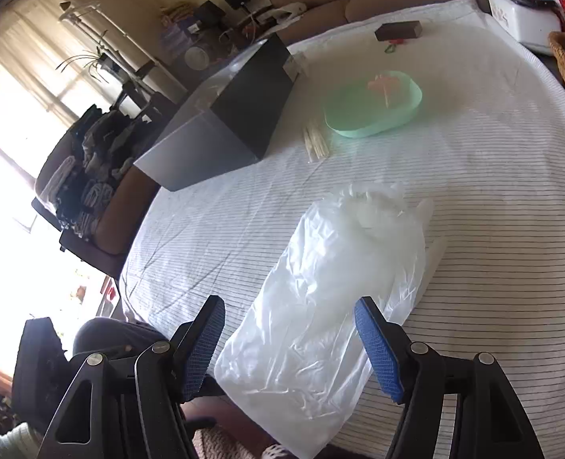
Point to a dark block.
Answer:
[398,30]

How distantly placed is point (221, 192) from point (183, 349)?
1.087 feet

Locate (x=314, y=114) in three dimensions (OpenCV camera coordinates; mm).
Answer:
(49, -182, 353)

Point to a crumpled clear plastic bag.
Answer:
(327, 287)

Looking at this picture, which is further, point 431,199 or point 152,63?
point 152,63

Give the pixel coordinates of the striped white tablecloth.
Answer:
(513, 247)

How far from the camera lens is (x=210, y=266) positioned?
1.004ft

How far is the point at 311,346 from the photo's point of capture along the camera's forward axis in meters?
0.142

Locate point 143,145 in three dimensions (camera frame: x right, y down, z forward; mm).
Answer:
(-702, -422, 1043)

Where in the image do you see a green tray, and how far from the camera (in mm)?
[374,108], 285 mm

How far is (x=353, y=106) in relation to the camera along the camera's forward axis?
1.017 ft

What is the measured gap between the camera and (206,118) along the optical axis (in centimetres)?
30.2

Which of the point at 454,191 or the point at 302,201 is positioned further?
the point at 302,201

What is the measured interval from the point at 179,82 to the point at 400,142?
1566 millimetres

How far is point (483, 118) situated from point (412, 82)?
0.336 feet

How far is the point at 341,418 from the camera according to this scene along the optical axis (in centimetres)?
11.8

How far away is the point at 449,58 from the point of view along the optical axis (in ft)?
0.833

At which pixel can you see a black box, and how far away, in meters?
[231,116], 0.314 meters

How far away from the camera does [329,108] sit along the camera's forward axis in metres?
0.304

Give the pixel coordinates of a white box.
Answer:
[522, 21]

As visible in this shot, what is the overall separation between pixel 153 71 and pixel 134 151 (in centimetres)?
79.2

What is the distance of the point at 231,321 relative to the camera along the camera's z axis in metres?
0.242

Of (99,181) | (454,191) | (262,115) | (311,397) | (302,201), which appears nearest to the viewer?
(311,397)
